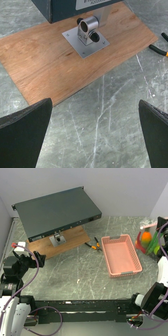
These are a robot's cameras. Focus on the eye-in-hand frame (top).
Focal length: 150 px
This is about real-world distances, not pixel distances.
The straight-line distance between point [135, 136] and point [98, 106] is twelve centimetres.
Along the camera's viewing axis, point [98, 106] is thirty-seven centimetres out.
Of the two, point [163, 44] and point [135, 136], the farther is point [163, 44].
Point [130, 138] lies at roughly thirty-five centimetres from the camera.
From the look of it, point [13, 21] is forty-five centimetres from the camera.
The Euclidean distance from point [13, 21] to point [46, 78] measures twenty-one centimetres.
